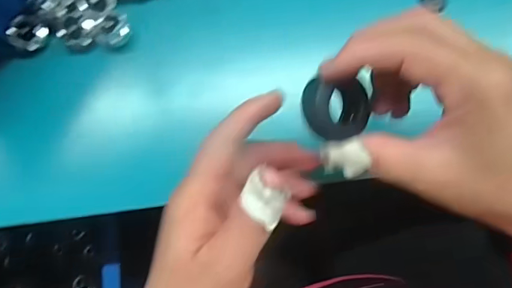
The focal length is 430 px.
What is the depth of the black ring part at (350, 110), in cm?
22.4
